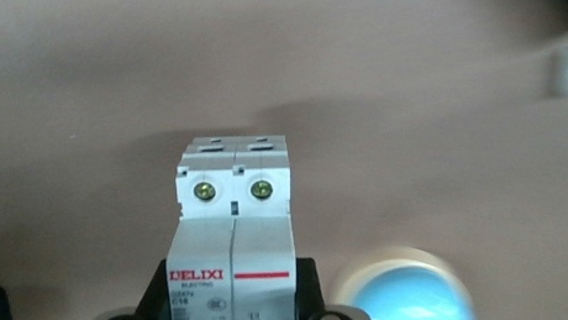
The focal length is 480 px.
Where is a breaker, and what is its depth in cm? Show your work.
Position in the image: (231, 261)
Endpoints: (167, 271), (294, 263)
Span in pixels = sqrt((294 - 167)^2 + (271 - 263)^2) = 127 px
True span ≈ 3.6 cm
Distance from the camera = focal length * true span / span in pixels = 480 * 3.6 / 127 = 13.6 cm
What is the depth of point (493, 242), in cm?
23.8
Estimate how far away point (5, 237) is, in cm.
23.6
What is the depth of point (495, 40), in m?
0.21
